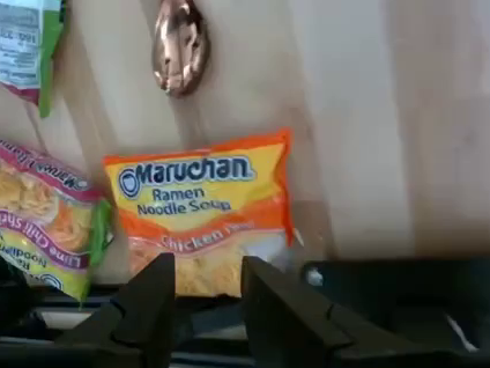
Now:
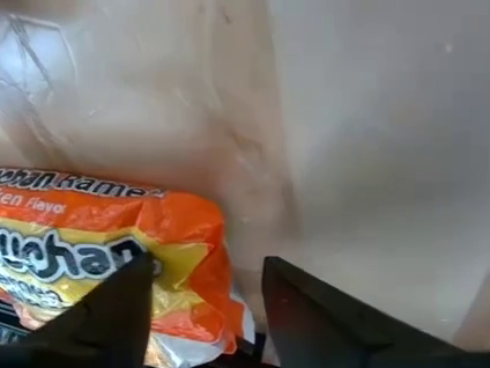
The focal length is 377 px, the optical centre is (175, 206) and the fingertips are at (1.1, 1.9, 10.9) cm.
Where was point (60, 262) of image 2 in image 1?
[207, 169]
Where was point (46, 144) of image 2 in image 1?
[199, 131]
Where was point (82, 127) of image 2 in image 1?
[220, 117]
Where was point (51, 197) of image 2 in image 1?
[202, 148]
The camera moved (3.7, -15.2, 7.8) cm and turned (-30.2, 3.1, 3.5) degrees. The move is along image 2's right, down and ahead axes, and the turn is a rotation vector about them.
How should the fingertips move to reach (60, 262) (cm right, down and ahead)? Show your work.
In image 1: (207, 169)
Lens distortion: small
Corrected for the turn = (207, 169) rotated by (30.2, -3.1, -3.5) degrees = (181, -67)
Parallax in y = -67 - 262 = -329 px
Pixels from centre = -67 - 206 = -273 px
Depth = (focal length × move down - pixels from centre × move ahead) / parallax = (377 × (-15.2) - (-273) × 7.8) / (-329) = (-5730.4 - (-2129.4)) / (-329) = -3601 / (-329) = 10.9 cm
Right of the camera = (x - centre x) × depth / focal length = (60 - 175) × 10.9 / 377 = -3.3 cm
Down from the camera = (y - centre y) × depth / focal length = (262 - 206) × 10.9 / 377 = 1.6 cm
From the fingertips = (right, down, depth) - fingertips = (-3.3, 1.6, 10.9) - (1.1, 1.9, 10.9) = (-4.4, -0.3, 0.0) cm
Would the fingertips close on that exact spot? maybe
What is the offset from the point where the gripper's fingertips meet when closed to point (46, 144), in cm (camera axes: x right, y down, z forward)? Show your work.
In image 1: (199, 131)
Lens distortion: small
Corrected for the turn = (199, 131) rotated by (30.2, -3.1, -3.5) degrees = (169, -128)
Parallax in y = -128 - 144 = -272 px
Pixels from centre = -128 - 206 = -334 px
Depth = (focal length × move down - pixels from centre × move ahead) / parallax = (377 × (-15.2) - (-334) × 7.8) / (-272) = (-5730.4 - (-2605.2)) / (-272) = -3125.2 / (-272) = 11.5 cm
Right of the camera = (x - centre x) × depth / focal length = (46 - 175) × 11.5 / 377 = -3.9 cm
Down from the camera = (y - centre y) × depth / focal length = (144 - 206) × 11.5 / 377 = -1.9 cm
From the fingertips = (right, down, depth) - fingertips = (-3.9, -1.9, 11.5) - (1.1, 1.9, 10.9) = (-5.0, -3.8, 0.6) cm
Would the fingertips close on that exact spot? no
